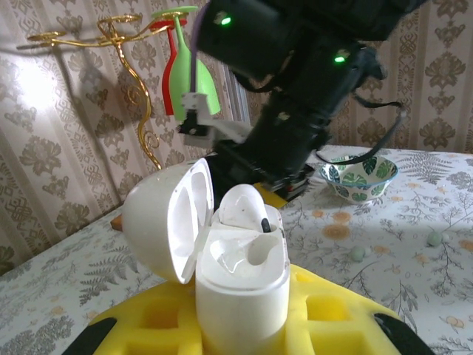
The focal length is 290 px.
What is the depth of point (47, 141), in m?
0.524
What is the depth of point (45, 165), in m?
0.526
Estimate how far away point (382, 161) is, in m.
0.503
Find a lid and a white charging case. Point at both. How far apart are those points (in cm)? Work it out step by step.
Lid: at (159, 222), depth ≈ 5.7 cm
White charging case: at (240, 296), depth ≈ 5.2 cm
Difference in the image plane ≈ 2.1 cm
Depth difference = 5.7 − 5.2 = 0.5 cm
Total distance = √(difference in the image plane² + depth difference²) = √(2.1² + 0.5²) = 2.2 cm
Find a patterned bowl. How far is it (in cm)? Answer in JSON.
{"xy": [355, 177], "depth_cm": 53.1}
